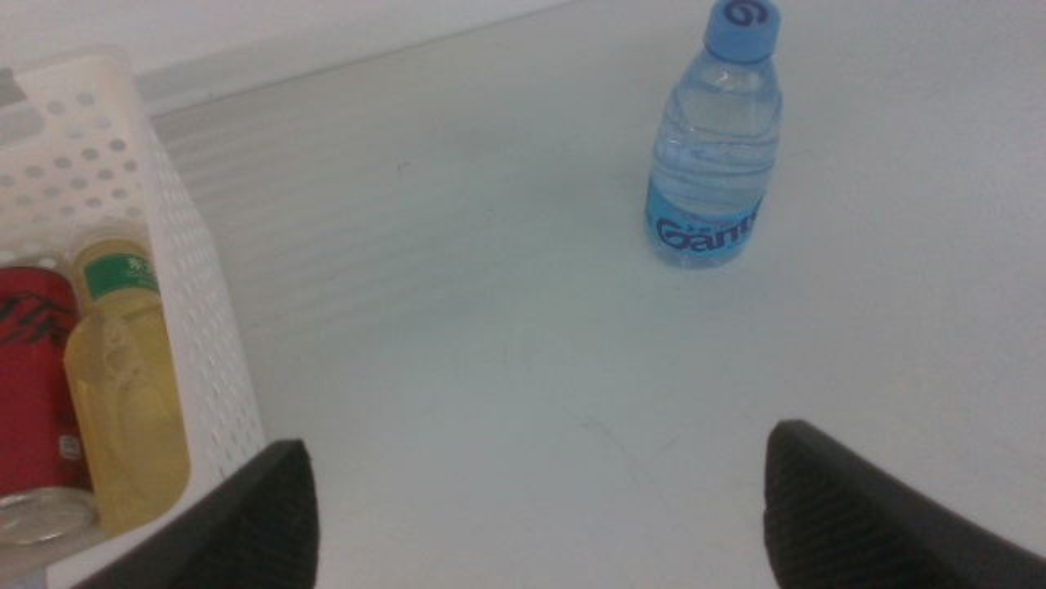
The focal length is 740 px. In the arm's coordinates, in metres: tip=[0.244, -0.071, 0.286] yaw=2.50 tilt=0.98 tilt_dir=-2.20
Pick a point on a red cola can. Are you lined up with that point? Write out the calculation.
Red cola can: at (33, 377)
Going straight down, the gripper lands: below the picture
Error right in the picture ≈ -0.239 m
Error up in the picture ≈ 0.129 m
Picture right, in the arm's axes = (cos(yaw), sin(yaw)) = (cos(2.50), sin(2.50)) = (-0.801, 0.598)
Picture up, in the arm's axes = (-sin(yaw), cos(yaw)) = (-0.598, -0.801)
Move = error right × picture right + error up × picture up = -0.239 × (-0.801, 0.598) + 0.129 × (-0.598, -0.801) = (0.114, -0.246) m
Target = tip + move = (0.244, -0.071) + (0.114, -0.246) = (0.358, -0.317) m
Length of the move = √(0.114² + (-0.246)²) = 0.271 m
Lined up (within 0.02 m)? 0.271 ≥ 0.02, so no
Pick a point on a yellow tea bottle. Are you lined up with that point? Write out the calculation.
Yellow tea bottle: at (123, 377)
Going straight down, the gripper lands: below the picture
Error right in the picture ≈ -0.195 m
Error up in the picture ≈ 0.128 m
Picture right, in the arm's axes = (cos(yaw), sin(yaw)) = (cos(2.50), sin(2.50)) = (-0.801, 0.598)
Picture up, in the arm's axes = (-sin(yaw), cos(yaw)) = (-0.598, -0.801)
Move = error right × picture right + error up × picture up = -0.195 × (-0.801, 0.598) + 0.128 × (-0.598, -0.801) = (0.080, -0.219) m
Target = tip + move = (0.244, -0.071) + (0.080, -0.219) = (0.324, -0.290) m
Length of the move = √(0.080² + (-0.219)²) = 0.233 m
Lined up (within 0.02 m)? 0.233 ≥ 0.02, so no
